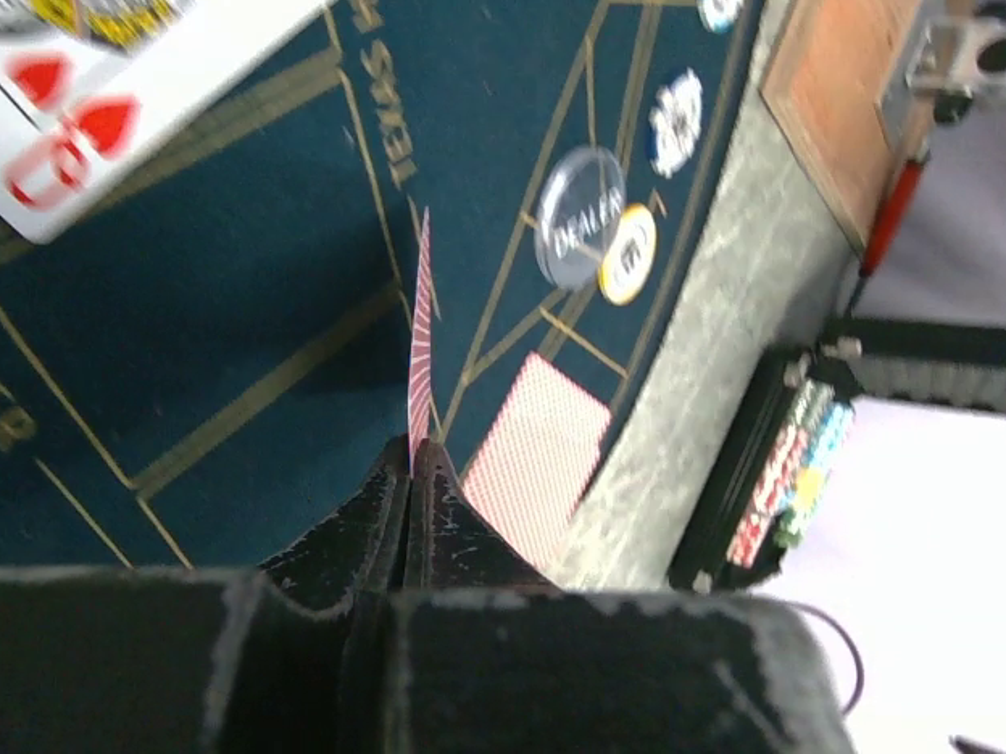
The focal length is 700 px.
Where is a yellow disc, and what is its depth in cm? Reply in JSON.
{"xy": [627, 263], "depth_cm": 29.5}
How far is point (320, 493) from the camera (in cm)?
20.5
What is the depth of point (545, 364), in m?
0.276
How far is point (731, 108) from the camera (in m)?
0.319
